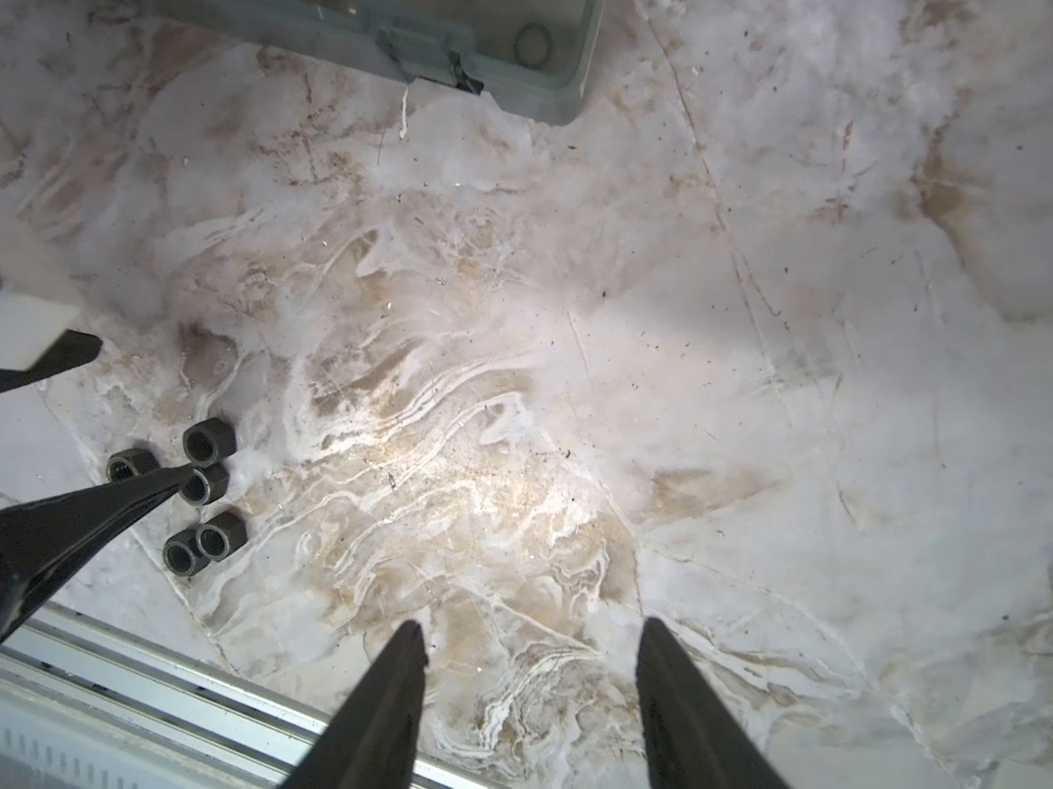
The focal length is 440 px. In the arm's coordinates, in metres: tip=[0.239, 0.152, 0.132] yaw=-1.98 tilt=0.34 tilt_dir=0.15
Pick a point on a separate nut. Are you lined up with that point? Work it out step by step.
Separate nut: pixel (210, 445)
Going straight down, the gripper lands at: (574, 459)
Gap right in the image ≈ -0.191 m
Gap up in the image ≈ 0.000 m
Image right, in the arm's axes = (cos(yaw), sin(yaw)) = (cos(-1.98), sin(-1.98)) = (-0.398, -0.917)
Image up, in the arm's axes = (-sin(yaw), cos(yaw)) = (0.917, -0.398)
Move = gap right × image right + gap up × image up = -0.191 × (-0.398, -0.917) + 0.000 × (0.917, -0.398) = (0.076, 0.175) m
Goal = tip + move = (0.239, 0.152) + (0.076, 0.175) = (0.315, 0.327) m
Length of the move = √(0.076² + 0.175²) = 0.191 m
Lined up (within 0.02 m)? 0.191 ≥ 0.02, so no
